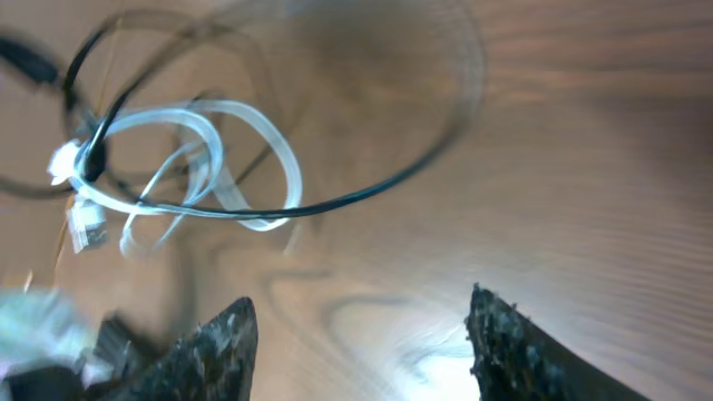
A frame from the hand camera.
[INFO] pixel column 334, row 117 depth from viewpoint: 38.9 centimetres
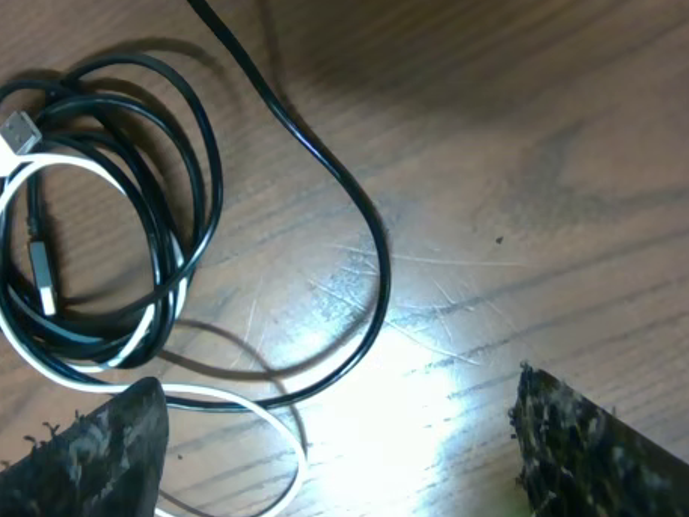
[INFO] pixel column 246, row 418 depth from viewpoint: 22.6 centimetres
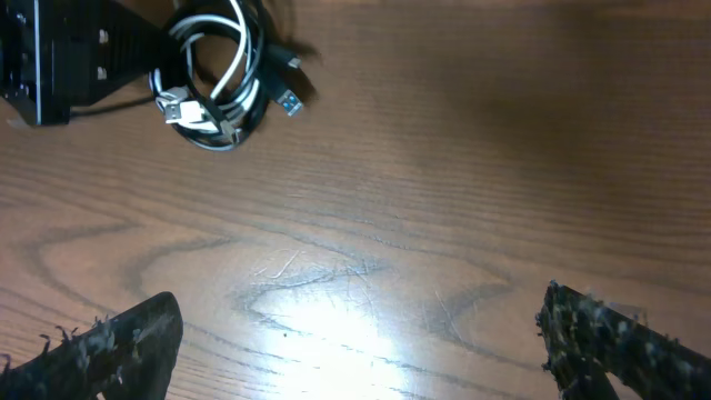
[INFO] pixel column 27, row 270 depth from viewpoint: 29.4 centimetres
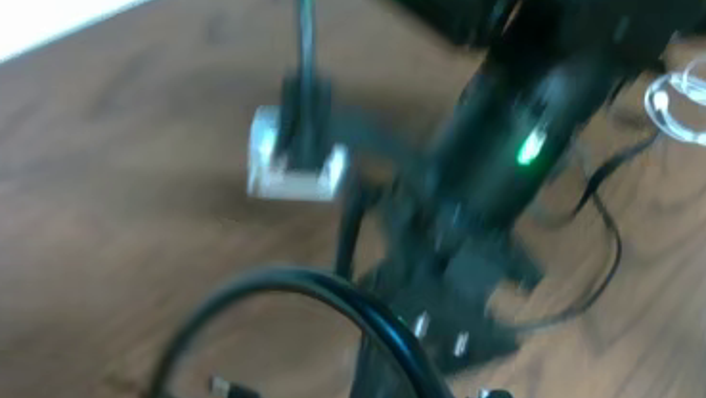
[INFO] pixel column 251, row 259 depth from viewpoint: 50.5 centimetres
